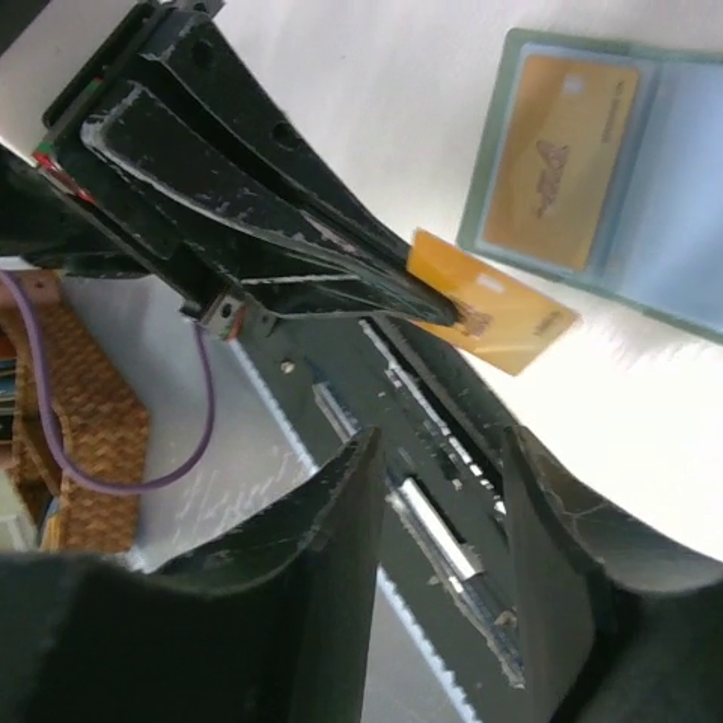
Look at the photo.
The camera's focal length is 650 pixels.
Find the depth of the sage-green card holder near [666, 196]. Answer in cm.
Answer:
26.1 centimetres
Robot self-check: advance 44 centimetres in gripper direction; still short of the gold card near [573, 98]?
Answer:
no
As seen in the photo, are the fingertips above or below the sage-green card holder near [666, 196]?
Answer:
below
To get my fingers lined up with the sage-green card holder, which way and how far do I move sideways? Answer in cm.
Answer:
8.9 centimetres to the right
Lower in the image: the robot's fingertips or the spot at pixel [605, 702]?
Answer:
the spot at pixel [605, 702]
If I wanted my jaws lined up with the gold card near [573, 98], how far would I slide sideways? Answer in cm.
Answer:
5.5 centimetres to the right
